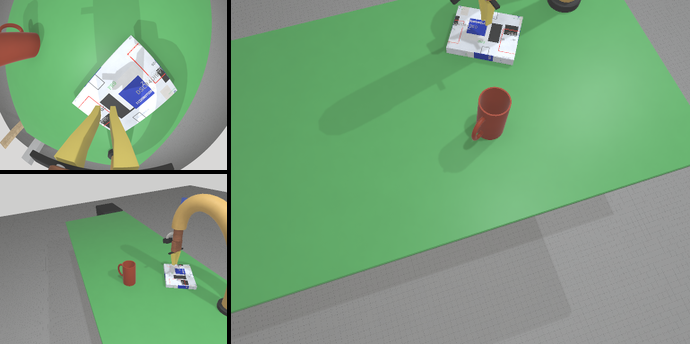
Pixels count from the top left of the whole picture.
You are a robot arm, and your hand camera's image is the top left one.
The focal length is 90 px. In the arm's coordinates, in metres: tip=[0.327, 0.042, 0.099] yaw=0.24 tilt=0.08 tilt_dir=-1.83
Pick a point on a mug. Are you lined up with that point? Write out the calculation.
Mug: pixel (22, 46)
Going straight down, the gripper lands at: (110, 89)
Error right in the image ≈ -0.173 m
Error up in the image ≈ 0.094 m
Image right, in the arm's axes = (cos(yaw), sin(yaw)) = (cos(0.24), sin(0.24)) = (0.971, 0.238)
Image up, in the arm's axes = (-sin(yaw), cos(yaw)) = (-0.238, 0.971)
Move = error right × image right + error up × image up = -0.173 × (0.971, 0.238) + 0.094 × (-0.238, 0.971) = (-0.190, 0.050) m
Target = tip + move = (0.327, 0.042) + (-0.190, 0.050) = (0.137, 0.092) m
Distance to move = √((-0.190)² + 0.050²) = 0.196 m
Lined up (within 0.02 m)? 0.196 ≥ 0.02, so no
